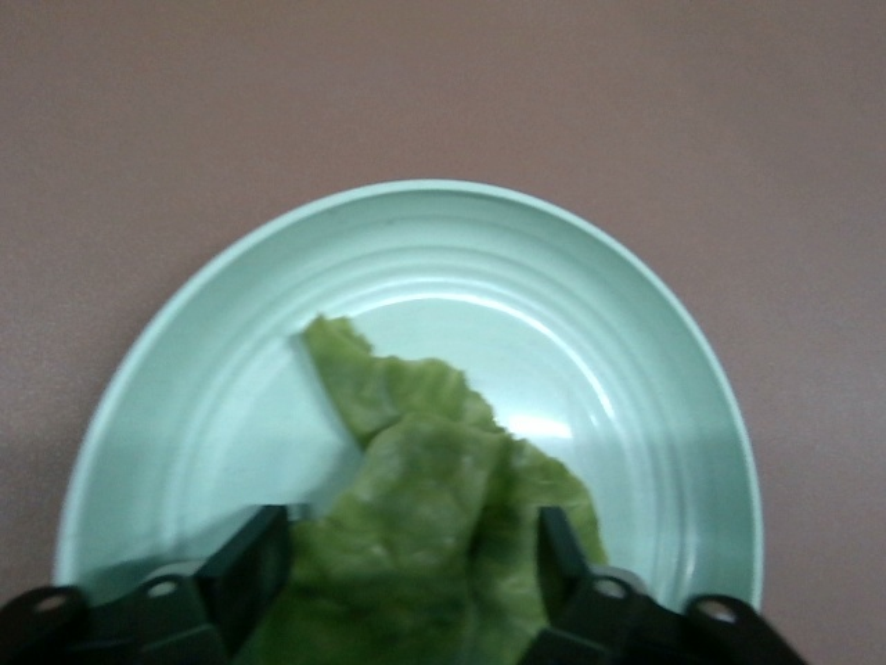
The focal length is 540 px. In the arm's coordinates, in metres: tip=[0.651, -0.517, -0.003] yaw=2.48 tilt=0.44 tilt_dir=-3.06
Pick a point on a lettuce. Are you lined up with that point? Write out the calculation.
Lettuce: at (413, 574)
Spot straight below the gripper: (413, 541)
Gap right in the picture: about -0.008 m
Gap up in the picture: about -0.003 m
Picture right, in the arm's axes = (cos(yaw), sin(yaw)) = (cos(2.48), sin(2.48)) = (-0.789, 0.614)
Picture up, in the arm's axes = (-sin(yaw), cos(yaw)) = (-0.614, -0.789)
Move = gap right * picture right + gap up * picture up = -0.008 * (-0.789, 0.614) + (-0.003) * (-0.614, -0.789) = (0.008, -0.003) m
New position = tip + move = (0.651, -0.517) + (0.008, -0.003) = (0.659, -0.520) m
Length of the move = sqrt(0.008^2 + (-0.003)^2) = 0.009 m
Lined up (within 0.02 m)? 0.009 < 0.02, so yes
